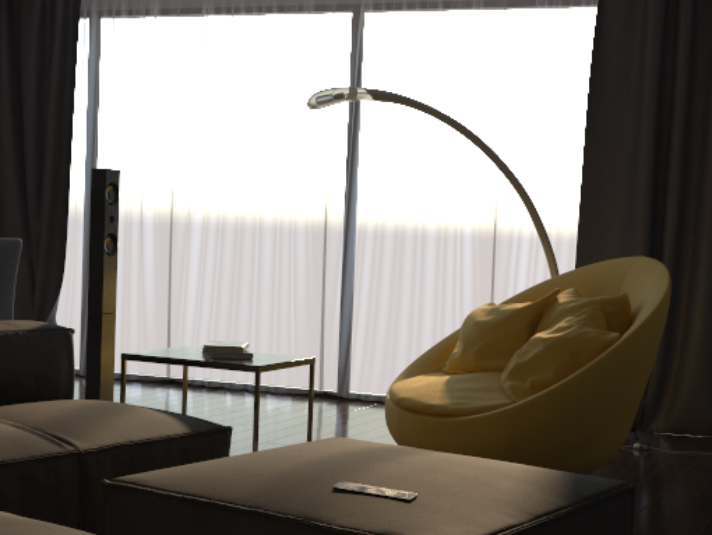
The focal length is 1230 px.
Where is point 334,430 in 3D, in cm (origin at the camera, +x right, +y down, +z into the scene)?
(-12, 87, 654)

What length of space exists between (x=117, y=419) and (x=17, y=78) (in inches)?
200

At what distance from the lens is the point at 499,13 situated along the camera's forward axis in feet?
24.4

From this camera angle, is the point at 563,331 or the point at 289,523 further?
the point at 563,331

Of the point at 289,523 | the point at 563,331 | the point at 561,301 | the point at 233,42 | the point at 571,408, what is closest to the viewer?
the point at 289,523

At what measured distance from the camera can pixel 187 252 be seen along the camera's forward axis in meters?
8.08

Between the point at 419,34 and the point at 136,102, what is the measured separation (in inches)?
78.3

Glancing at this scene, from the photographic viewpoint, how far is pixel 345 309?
7757 mm

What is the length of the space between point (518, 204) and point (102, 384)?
3.28m

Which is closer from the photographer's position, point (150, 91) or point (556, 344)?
point (556, 344)

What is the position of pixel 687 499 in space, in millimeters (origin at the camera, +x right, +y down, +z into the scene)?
(1388, 971, 5122)

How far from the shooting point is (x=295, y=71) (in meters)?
7.90

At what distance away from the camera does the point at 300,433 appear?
6400mm

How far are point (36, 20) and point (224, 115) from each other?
1.43 meters

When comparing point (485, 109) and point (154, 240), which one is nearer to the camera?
point (485, 109)

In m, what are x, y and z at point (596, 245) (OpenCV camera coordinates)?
(1.35, -0.12, 6.91)

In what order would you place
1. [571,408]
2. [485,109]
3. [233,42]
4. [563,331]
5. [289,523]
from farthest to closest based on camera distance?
1. [233,42]
2. [485,109]
3. [563,331]
4. [571,408]
5. [289,523]

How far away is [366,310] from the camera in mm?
7761

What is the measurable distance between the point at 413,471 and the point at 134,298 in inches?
212

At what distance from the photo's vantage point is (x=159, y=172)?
322 inches

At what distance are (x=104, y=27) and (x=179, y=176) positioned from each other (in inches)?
45.6

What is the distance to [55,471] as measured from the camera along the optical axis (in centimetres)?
347

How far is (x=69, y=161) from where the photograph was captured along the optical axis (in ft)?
27.2
